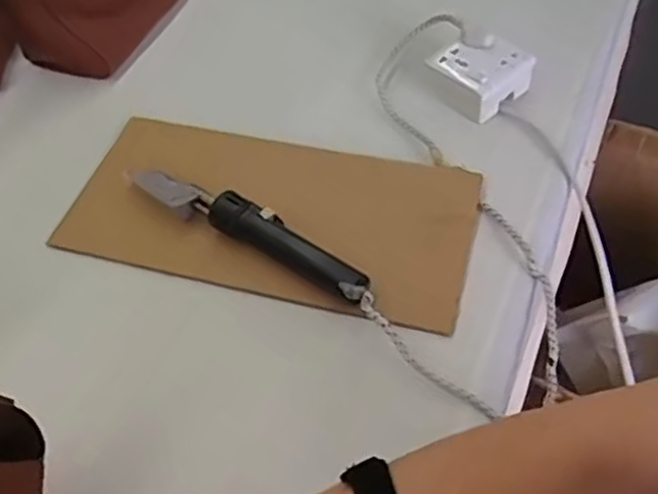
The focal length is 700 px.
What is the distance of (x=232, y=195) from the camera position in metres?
0.656

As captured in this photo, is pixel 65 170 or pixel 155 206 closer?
pixel 155 206

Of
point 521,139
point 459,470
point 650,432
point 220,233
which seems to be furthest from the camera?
point 521,139

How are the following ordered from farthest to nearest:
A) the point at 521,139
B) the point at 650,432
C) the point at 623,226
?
the point at 623,226, the point at 521,139, the point at 650,432

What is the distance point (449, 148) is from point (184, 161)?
0.962 ft

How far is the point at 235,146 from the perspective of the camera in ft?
2.460

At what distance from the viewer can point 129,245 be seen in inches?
25.98

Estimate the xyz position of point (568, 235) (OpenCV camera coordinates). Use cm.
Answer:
(24.9, -1.2, 72.3)

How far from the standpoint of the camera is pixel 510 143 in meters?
0.752

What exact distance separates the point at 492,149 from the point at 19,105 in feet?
1.880

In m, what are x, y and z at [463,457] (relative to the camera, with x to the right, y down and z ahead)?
(0.065, 0.102, 0.338)

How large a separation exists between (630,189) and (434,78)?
0.390 metres

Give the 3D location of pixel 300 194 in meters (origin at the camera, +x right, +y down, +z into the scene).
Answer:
(-0.028, -0.053, 0.705)

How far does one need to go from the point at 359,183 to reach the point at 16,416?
0.383 m

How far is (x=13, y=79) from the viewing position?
0.849m

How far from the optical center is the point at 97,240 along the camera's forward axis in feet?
2.198

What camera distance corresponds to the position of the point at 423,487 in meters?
0.345

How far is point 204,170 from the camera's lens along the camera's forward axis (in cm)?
74.6

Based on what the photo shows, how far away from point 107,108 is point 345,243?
37.1cm

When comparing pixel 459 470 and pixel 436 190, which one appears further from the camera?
pixel 436 190

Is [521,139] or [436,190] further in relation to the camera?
[521,139]

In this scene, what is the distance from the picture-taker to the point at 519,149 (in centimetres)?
74.8

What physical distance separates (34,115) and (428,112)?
48.6cm
